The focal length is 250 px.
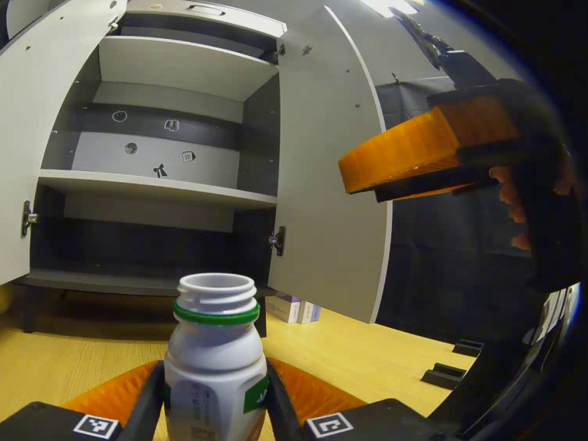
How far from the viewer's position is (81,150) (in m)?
0.475

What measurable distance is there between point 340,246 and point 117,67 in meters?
0.767

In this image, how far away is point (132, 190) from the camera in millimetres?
400

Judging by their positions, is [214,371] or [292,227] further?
[292,227]

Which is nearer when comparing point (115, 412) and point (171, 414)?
point (115, 412)

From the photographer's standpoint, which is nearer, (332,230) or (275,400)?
(275,400)

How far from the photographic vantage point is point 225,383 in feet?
0.251

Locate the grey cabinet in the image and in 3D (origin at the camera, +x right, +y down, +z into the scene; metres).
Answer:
(159, 188), at (-0.231, -0.069, 0.385)

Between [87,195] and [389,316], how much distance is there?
1229mm

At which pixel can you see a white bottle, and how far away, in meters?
(213, 382), 0.075 meters

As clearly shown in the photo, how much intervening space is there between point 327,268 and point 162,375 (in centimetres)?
30.5

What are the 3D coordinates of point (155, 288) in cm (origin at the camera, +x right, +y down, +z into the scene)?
(-21.9, 12.5, 34.2)

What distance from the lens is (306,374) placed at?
10.8 cm

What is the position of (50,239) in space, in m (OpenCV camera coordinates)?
(-0.493, 0.030, 0.327)

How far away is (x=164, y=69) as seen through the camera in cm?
52.2

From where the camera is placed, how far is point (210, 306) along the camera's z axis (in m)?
0.081

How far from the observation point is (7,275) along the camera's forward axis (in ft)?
0.464

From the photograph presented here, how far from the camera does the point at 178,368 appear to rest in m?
0.077

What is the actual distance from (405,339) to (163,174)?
0.814 meters
